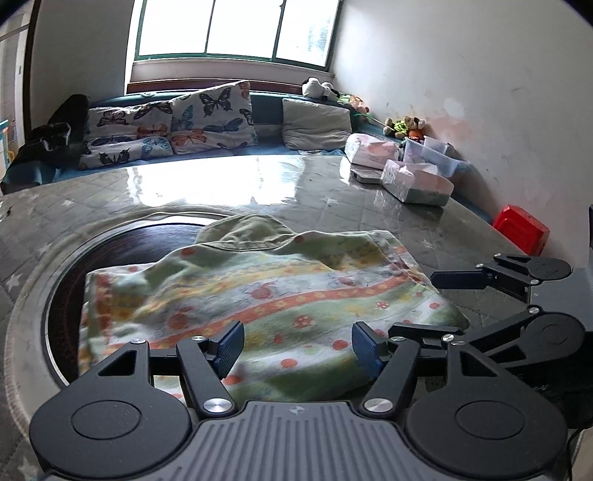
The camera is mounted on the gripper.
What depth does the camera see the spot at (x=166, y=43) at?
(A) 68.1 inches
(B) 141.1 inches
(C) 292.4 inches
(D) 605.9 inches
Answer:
A
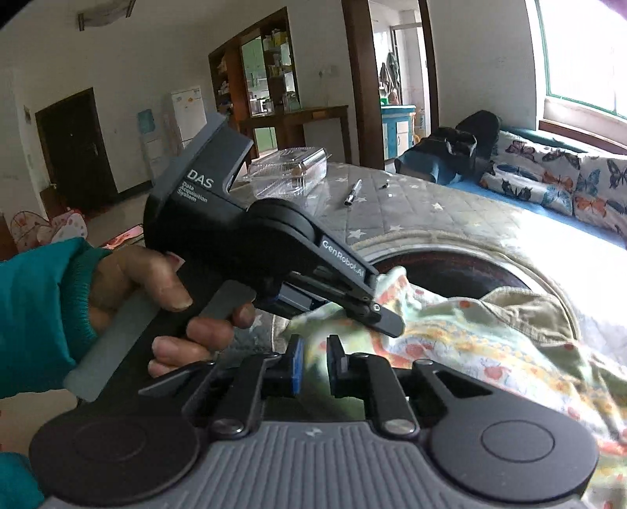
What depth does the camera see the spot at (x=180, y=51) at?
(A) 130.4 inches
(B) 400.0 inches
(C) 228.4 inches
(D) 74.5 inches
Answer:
A
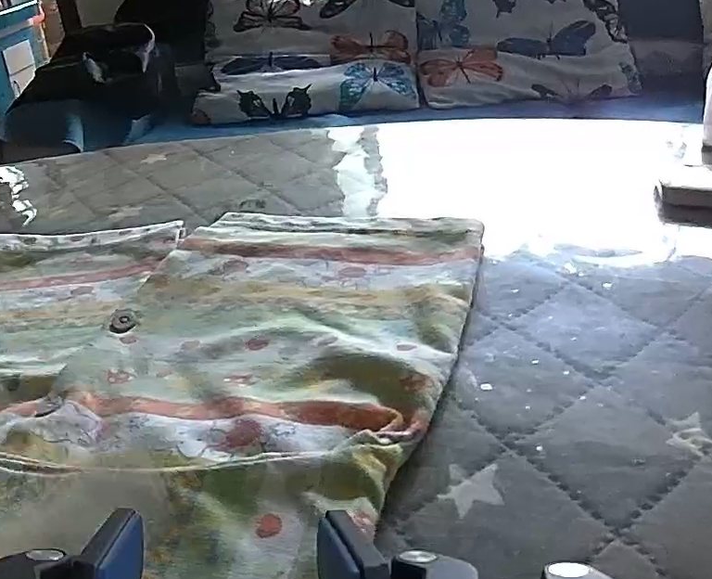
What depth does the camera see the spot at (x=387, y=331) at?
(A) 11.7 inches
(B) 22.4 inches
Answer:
A
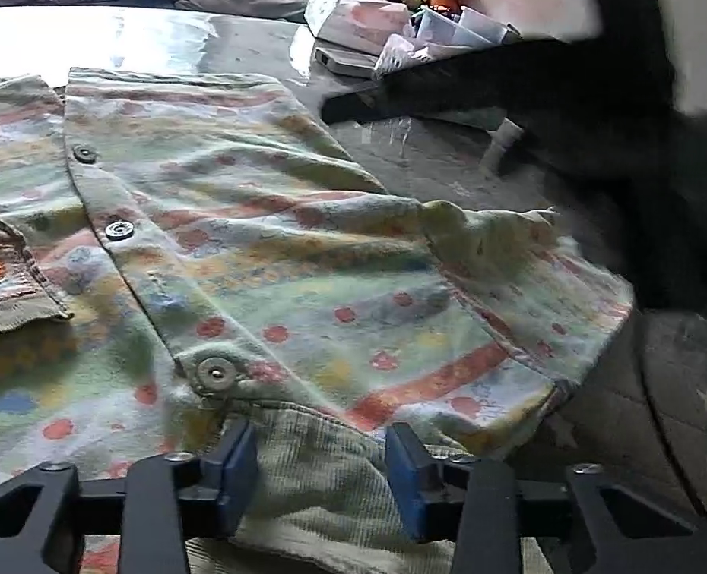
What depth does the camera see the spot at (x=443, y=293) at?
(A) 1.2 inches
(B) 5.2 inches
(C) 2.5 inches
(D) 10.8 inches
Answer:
D
